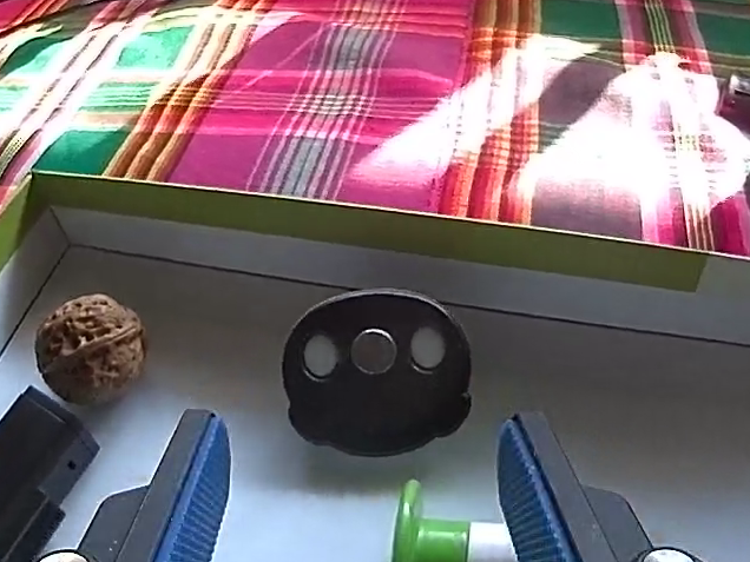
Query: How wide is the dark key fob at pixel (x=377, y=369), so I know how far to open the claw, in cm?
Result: 4.6
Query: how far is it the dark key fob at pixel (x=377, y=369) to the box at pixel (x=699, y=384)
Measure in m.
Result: 0.088
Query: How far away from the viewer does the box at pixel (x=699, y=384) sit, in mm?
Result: 177
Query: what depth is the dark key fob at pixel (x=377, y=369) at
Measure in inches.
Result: 6.7
